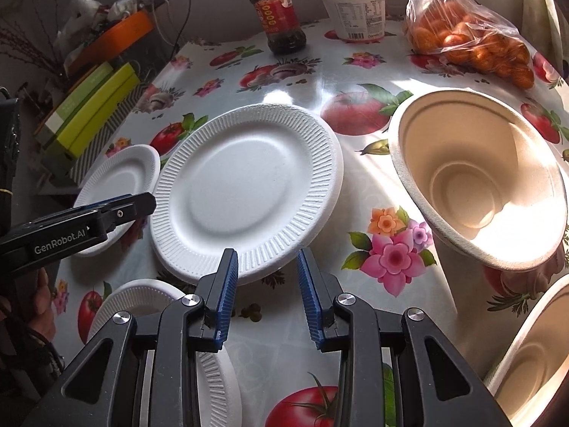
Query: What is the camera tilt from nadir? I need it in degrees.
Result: 34 deg.
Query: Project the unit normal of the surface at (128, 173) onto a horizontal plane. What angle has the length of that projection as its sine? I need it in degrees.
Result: 7 deg.
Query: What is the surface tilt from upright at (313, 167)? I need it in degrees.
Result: 61 deg.
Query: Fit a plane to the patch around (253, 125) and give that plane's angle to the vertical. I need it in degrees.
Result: 66 deg.
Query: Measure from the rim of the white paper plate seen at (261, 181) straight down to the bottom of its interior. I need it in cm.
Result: 1.8 centimeters.
